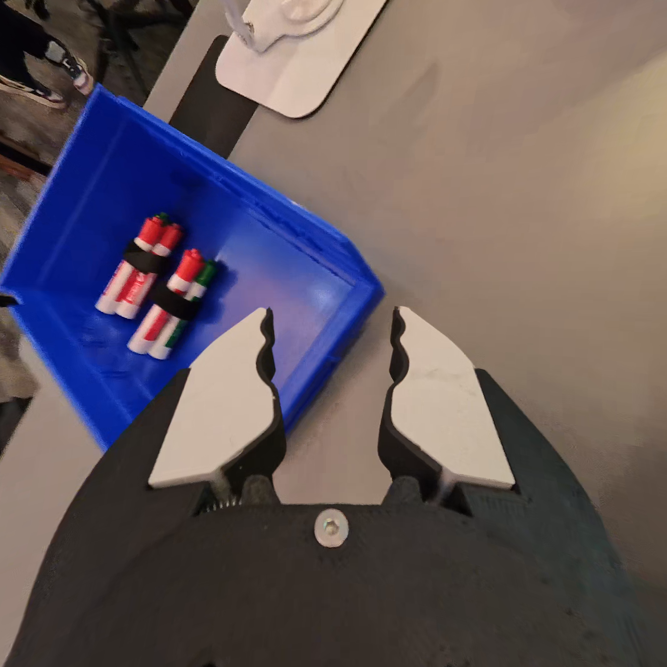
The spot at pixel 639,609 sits 4.4 cm from the camera.
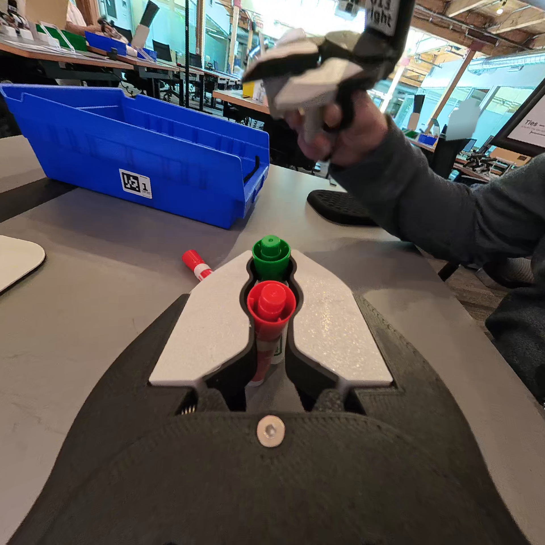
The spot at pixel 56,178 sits 31.8 cm from the camera.
